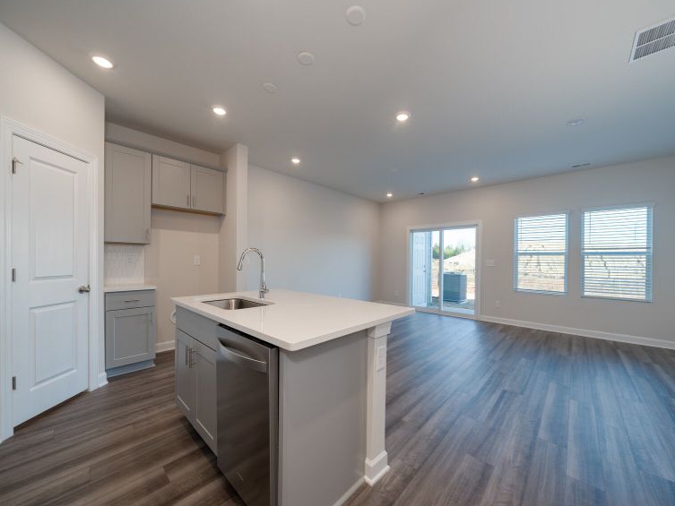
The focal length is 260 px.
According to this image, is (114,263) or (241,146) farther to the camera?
(241,146)

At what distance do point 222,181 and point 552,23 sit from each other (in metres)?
3.76

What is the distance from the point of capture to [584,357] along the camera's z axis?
3.35m

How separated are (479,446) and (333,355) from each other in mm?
1401

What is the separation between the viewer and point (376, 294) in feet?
23.5

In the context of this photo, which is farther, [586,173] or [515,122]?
[586,173]

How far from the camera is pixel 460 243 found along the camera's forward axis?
589 cm

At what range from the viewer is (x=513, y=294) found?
5077 millimetres

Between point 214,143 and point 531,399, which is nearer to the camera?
point 531,399

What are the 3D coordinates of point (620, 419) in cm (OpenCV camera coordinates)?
(235, 138, 205)

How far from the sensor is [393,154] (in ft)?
13.0

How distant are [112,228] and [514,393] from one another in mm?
4547

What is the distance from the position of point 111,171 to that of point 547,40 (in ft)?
13.6

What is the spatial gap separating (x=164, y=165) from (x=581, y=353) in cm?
612

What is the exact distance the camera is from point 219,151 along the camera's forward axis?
13.1 ft

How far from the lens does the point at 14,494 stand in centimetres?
138

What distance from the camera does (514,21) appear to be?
172cm

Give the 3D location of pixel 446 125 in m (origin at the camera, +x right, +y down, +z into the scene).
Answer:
(1.31, -1.51, 3.09)

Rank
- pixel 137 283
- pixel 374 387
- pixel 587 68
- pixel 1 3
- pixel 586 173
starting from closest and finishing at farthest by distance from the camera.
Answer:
pixel 374 387
pixel 1 3
pixel 587 68
pixel 137 283
pixel 586 173

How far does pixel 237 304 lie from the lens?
7.52 ft

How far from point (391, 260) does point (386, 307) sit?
17.6ft

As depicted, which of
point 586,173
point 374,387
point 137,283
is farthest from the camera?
point 586,173

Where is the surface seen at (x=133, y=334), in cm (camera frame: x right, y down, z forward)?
(-221, 89, 285)
